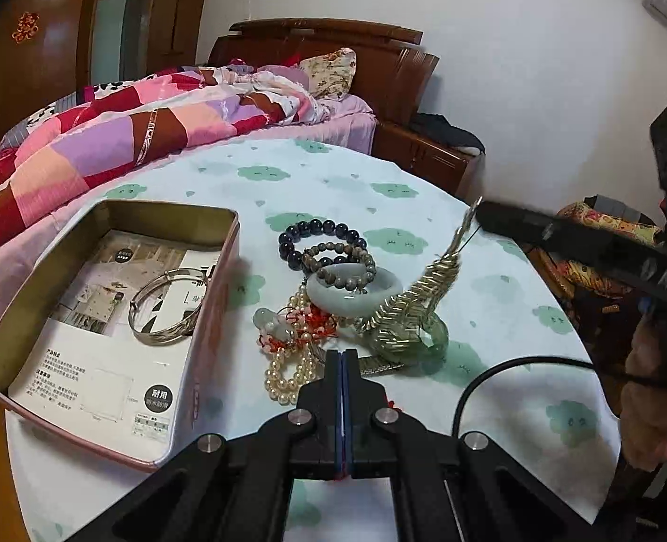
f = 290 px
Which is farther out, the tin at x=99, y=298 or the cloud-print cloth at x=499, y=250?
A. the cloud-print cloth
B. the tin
A. the cloud-print cloth
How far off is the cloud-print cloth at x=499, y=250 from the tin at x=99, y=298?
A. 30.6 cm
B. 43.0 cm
B. 43.0 cm
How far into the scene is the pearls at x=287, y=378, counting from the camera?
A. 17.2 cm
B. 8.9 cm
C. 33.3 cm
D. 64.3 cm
A. 17.2 cm
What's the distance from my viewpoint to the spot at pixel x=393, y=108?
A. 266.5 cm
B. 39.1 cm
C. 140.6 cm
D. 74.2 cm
C. 140.6 cm
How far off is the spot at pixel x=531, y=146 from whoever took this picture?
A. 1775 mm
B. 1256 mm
B. 1256 mm
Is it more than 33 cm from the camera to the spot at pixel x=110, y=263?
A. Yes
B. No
B. No
